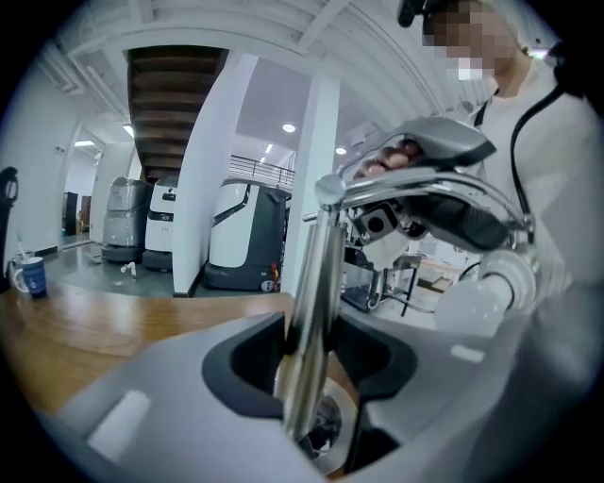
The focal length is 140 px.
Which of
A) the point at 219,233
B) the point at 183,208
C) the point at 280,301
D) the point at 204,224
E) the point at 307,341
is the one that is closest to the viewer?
the point at 307,341

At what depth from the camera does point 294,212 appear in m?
1.002

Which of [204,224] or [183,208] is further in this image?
[204,224]

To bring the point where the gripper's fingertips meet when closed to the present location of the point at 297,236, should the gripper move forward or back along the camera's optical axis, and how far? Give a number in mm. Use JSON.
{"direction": "forward", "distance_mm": 826}

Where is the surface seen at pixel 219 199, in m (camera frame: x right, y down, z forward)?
(-0.747, -0.370, 1.121)

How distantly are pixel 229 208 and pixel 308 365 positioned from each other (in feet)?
4.218

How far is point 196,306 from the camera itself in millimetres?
323

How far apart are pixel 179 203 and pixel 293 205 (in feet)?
2.627

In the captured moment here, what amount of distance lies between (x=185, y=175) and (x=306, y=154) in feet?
2.799

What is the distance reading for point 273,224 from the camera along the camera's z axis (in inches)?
49.51

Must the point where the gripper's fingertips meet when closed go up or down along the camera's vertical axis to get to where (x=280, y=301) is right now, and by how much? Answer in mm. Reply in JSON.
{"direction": "down", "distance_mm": 142}

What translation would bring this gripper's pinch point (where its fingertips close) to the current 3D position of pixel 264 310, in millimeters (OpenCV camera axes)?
(-120, 145, 263)

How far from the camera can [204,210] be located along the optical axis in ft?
4.159

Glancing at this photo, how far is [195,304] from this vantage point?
33.0cm

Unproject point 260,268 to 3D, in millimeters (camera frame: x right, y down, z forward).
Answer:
(-395, 243, 1229)

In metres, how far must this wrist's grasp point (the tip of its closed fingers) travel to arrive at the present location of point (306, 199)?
0.877

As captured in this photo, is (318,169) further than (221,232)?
No

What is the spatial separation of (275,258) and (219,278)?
52.8 centimetres

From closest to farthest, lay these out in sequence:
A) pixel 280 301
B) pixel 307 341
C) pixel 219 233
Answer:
pixel 307 341 < pixel 280 301 < pixel 219 233

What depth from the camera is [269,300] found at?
0.434m

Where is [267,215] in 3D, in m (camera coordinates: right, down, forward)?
(-0.326, -0.230, 1.233)

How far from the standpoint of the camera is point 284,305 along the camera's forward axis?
417 millimetres

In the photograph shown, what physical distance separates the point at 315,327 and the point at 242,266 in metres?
1.240

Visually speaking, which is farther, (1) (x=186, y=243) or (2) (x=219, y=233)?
(2) (x=219, y=233)

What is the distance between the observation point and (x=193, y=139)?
71.4 cm

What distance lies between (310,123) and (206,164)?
0.979 meters
